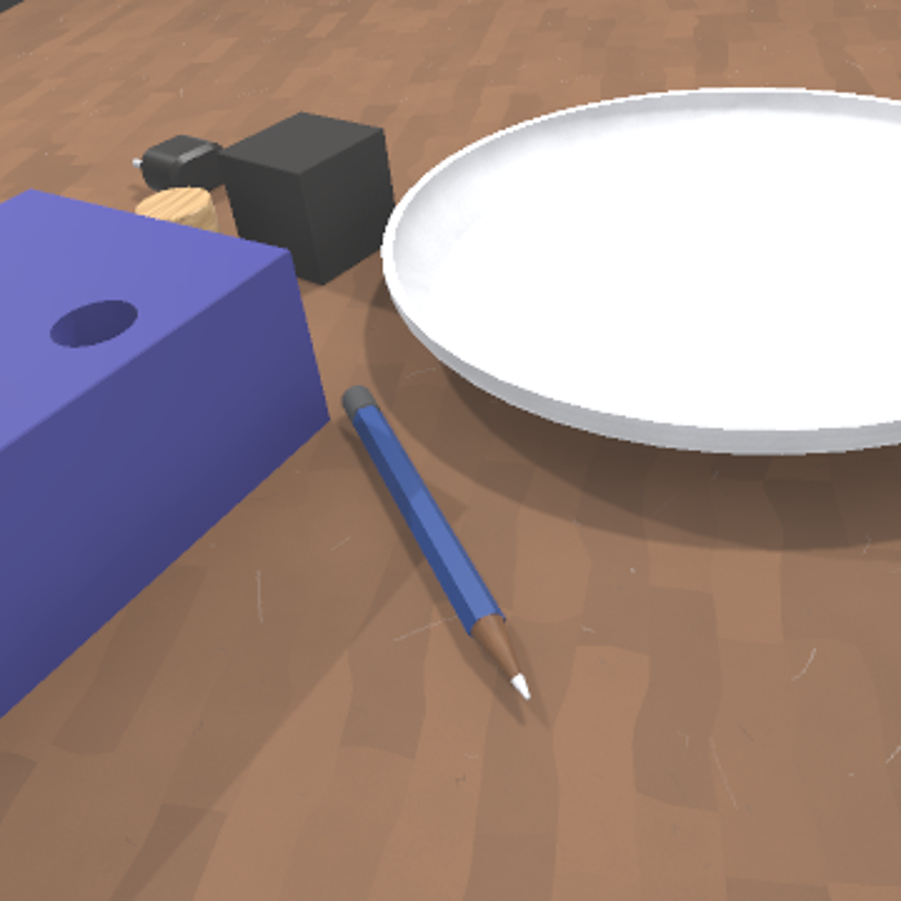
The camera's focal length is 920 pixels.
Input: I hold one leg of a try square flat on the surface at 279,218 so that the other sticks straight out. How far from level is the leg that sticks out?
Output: Approx. 0 deg
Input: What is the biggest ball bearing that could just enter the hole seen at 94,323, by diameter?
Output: Approx. 0.024 meters
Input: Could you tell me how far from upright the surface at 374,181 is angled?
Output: Approx. 0 deg
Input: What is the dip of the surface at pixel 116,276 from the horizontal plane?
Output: Approx. 0 deg
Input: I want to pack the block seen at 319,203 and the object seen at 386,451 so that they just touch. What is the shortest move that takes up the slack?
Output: Approx. 0.091 meters
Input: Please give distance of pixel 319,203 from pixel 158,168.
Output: Approx. 0.140 meters
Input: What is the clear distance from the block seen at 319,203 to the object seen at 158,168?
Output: Approx. 0.074 meters
